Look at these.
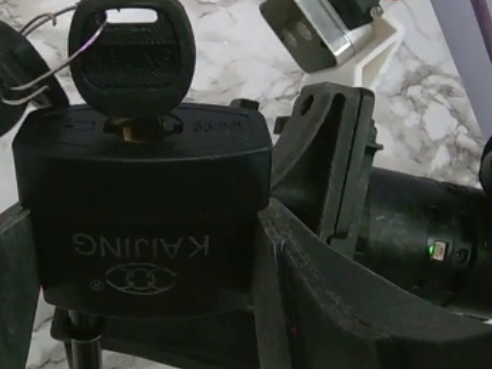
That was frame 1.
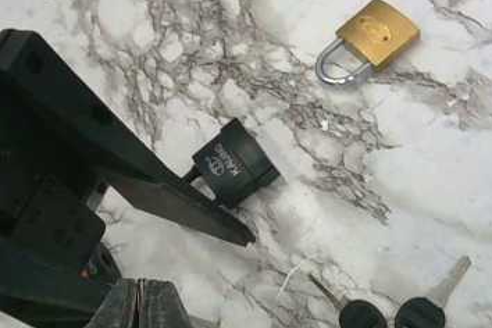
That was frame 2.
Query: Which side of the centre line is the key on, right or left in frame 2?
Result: Right.
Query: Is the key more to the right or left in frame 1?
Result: Left.
